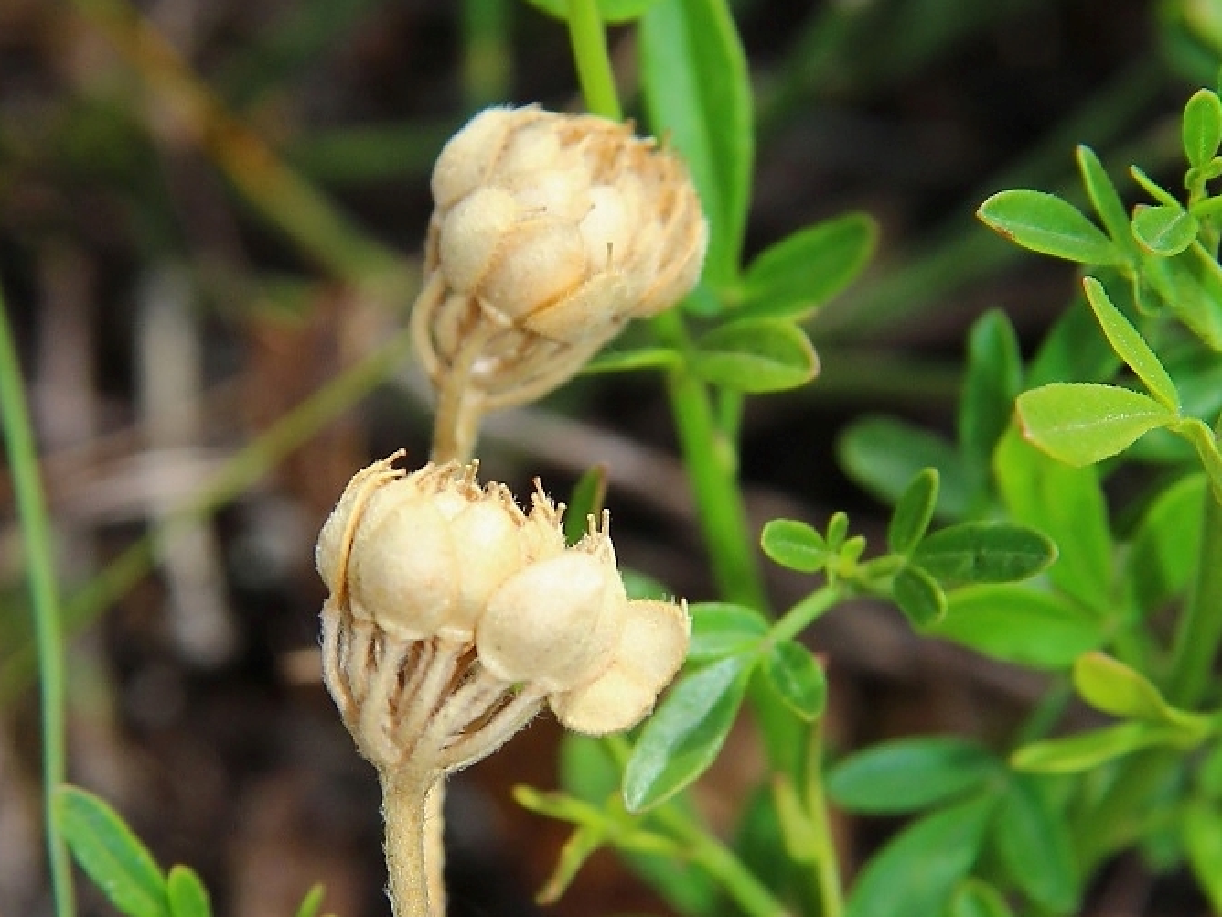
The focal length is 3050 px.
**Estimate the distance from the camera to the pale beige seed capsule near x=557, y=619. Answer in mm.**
The pale beige seed capsule near x=557, y=619 sits about 116 mm away.

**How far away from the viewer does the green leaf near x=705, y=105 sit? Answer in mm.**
Around 150 mm.

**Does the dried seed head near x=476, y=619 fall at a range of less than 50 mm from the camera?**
no

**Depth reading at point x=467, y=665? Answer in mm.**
I'd say 119 mm.

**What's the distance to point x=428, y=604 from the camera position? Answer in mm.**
Depth: 116 mm.

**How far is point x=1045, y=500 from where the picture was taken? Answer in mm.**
Around 143 mm.

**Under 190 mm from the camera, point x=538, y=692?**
yes

